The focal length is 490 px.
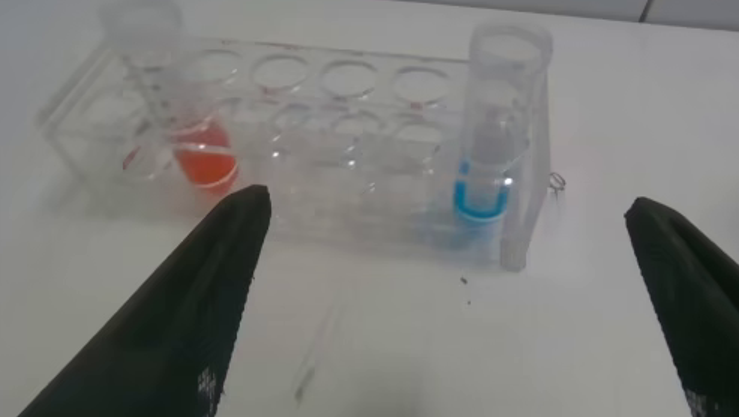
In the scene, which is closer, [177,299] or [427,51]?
[177,299]

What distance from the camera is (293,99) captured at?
0.845 ft

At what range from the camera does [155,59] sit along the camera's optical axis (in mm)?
210

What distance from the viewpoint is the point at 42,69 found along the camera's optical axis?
1.295 feet

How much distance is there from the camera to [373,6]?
425mm

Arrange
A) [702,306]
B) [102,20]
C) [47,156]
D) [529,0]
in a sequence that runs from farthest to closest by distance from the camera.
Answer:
[102,20] → [529,0] → [47,156] → [702,306]

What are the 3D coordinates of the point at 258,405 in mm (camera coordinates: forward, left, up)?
(223, 50, -90)

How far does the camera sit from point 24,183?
0.320 metres

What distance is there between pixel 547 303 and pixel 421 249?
0.073 metres

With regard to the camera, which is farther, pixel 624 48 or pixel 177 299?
pixel 624 48

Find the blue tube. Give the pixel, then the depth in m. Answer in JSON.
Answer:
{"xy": [489, 134], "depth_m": 0.205}

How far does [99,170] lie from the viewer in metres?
0.323

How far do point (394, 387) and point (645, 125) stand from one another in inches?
9.69

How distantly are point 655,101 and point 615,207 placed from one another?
0.366 ft

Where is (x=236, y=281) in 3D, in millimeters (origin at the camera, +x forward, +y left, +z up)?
(99, 26, -15)

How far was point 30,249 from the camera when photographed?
0.287 meters

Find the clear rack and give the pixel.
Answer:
[308,150]

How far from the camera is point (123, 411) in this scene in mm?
66

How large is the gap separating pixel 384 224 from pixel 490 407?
11.4 cm
